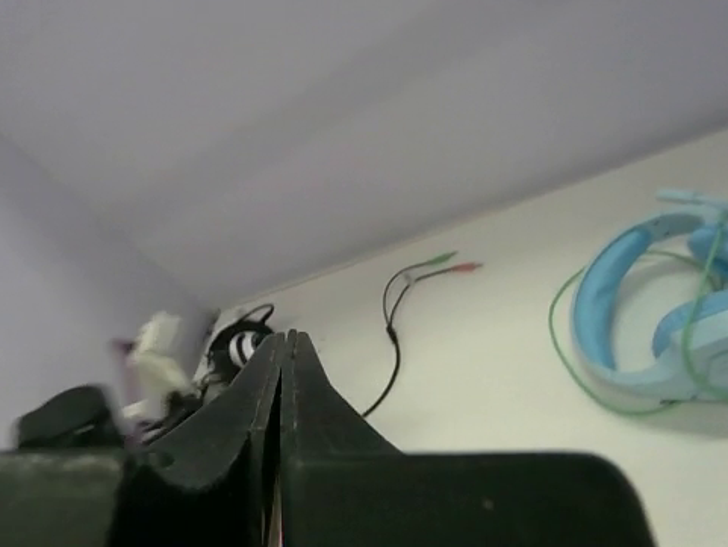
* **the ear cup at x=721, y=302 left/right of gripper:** Right.
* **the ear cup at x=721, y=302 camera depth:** 16.9 in.
